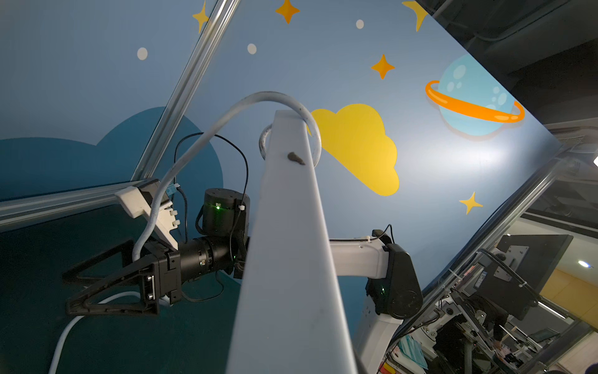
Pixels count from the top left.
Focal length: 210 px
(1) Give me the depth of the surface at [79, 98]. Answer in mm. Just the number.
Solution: 376
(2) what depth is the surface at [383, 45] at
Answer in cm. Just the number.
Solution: 58.3
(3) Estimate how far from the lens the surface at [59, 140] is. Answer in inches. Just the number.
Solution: 15.4
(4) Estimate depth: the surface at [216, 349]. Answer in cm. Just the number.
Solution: 46.4
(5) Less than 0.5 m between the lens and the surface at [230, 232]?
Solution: Yes.
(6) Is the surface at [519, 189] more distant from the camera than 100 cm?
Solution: No.
